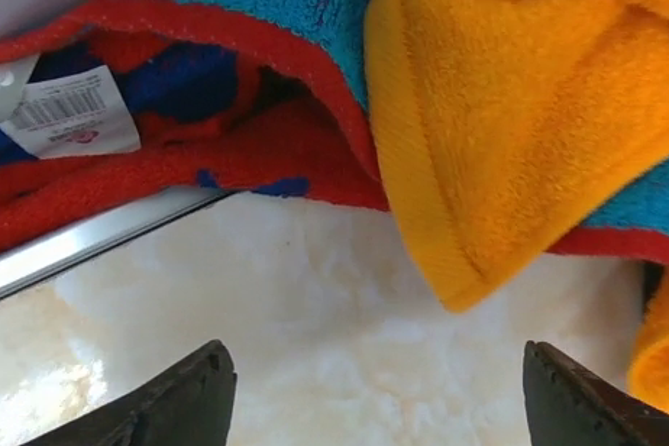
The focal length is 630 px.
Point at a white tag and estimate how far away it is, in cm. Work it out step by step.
Pixel: (70, 122)
Edge pixels: (7, 135), (125, 106)
Apparent size = sqrt((125 - 7)^2 + (135 - 106)^2) = 122 px
Actual size ≈ 3.0 cm
Depth = focal length * actual size / apparent size = 630 * 3.0 / 122 = 15.5 cm
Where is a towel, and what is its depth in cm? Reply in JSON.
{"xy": [572, 47], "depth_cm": 14.0}
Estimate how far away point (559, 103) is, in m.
0.154
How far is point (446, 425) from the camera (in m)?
0.191
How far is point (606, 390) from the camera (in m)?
0.111
